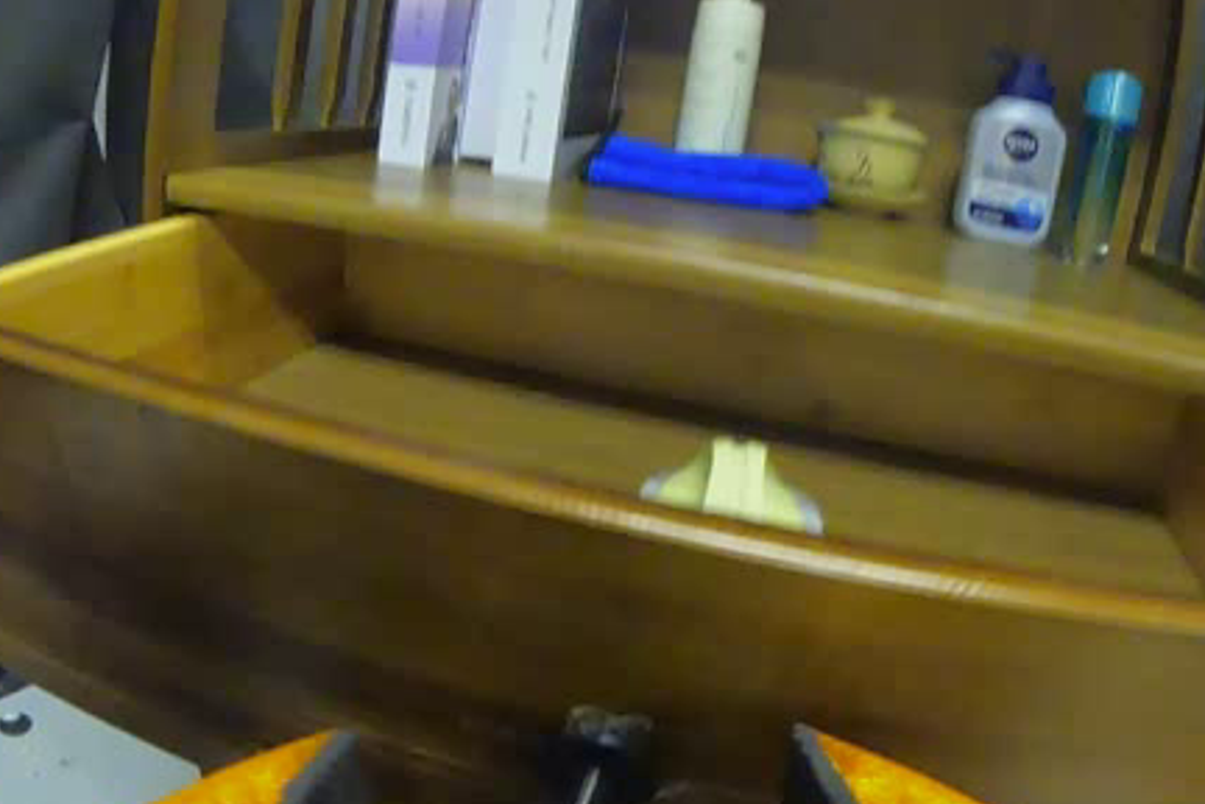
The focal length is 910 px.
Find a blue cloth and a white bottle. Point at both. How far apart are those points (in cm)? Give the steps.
Blue cloth: at (701, 177), depth: about 49.1 cm
White bottle: at (726, 15), depth: about 51.6 cm
Gap across the image: about 13.1 cm
Depth gap = 51.6 - 49.1 = 2.5 cm
Straight-line distance = sqrt(gap across the image^2 + depth gap^2) = sqrt(13.1^2 + 2.5^2) = 13.3 cm
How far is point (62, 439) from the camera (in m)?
0.18
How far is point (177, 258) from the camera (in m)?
0.36
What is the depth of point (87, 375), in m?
0.18
